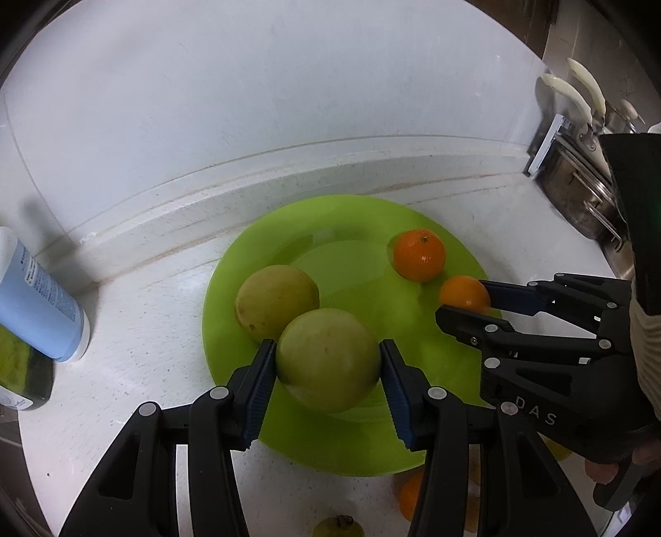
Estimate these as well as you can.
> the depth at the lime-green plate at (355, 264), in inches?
about 8 inches
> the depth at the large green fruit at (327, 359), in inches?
about 4 inches
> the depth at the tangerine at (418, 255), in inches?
about 7 inches
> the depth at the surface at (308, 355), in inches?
about 4 inches
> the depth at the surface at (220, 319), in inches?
about 6 inches
